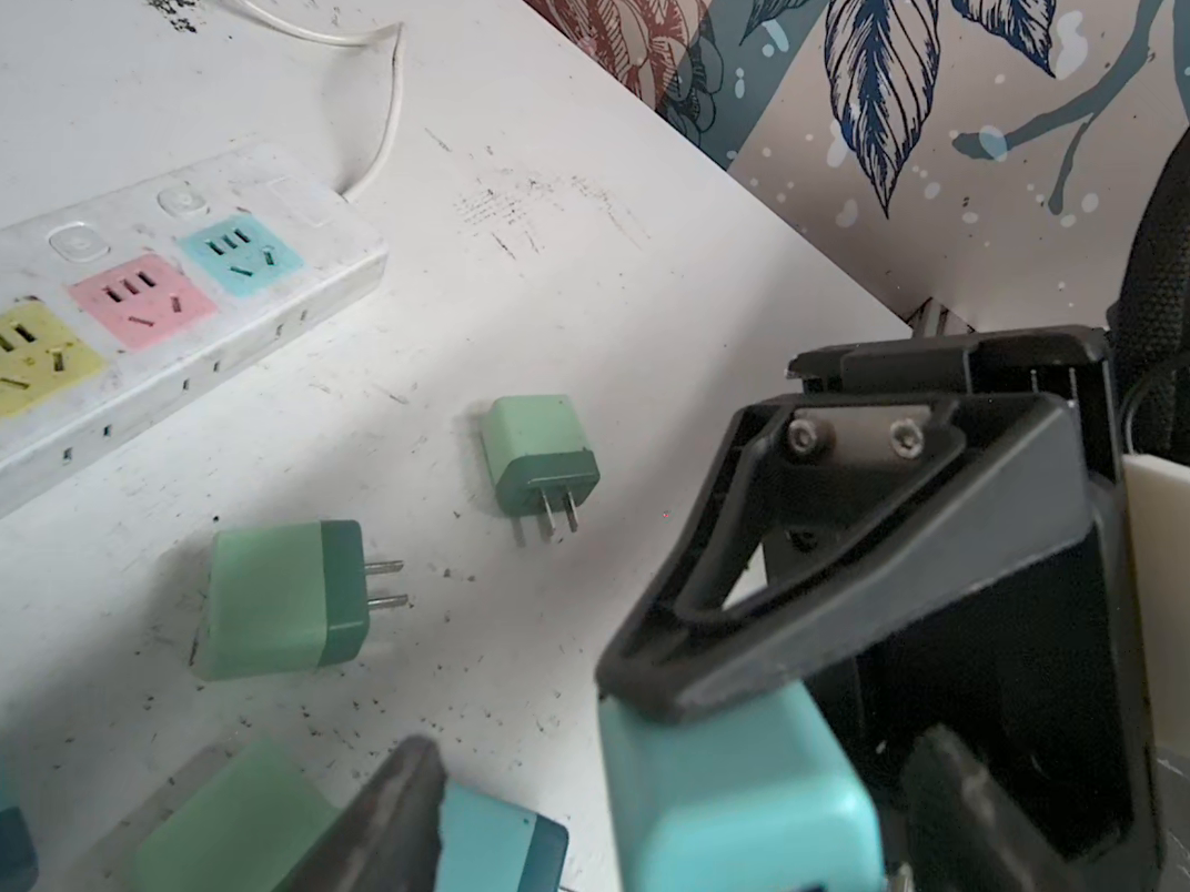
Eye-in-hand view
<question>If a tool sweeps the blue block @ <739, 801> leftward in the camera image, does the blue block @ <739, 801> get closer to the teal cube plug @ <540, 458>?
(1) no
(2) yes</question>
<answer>(2) yes</answer>
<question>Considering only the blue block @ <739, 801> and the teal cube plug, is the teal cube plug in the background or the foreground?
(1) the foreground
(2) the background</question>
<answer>(2) the background</answer>
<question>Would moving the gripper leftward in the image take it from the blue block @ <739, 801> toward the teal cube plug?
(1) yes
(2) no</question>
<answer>(1) yes</answer>
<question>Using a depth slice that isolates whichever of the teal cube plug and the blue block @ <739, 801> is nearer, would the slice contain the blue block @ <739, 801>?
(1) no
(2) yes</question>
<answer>(2) yes</answer>
